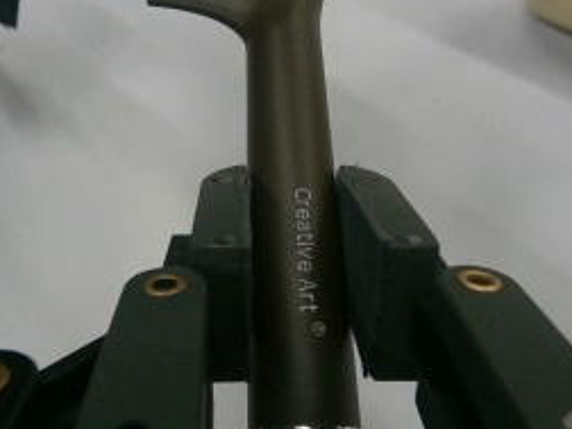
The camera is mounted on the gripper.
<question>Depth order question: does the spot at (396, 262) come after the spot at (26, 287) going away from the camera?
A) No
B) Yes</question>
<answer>A</answer>
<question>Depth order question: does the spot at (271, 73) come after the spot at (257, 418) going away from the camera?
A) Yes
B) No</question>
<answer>A</answer>
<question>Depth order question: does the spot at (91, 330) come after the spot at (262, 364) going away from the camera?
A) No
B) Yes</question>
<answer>B</answer>
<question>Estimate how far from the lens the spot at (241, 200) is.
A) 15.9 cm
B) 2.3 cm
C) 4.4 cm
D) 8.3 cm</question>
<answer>D</answer>
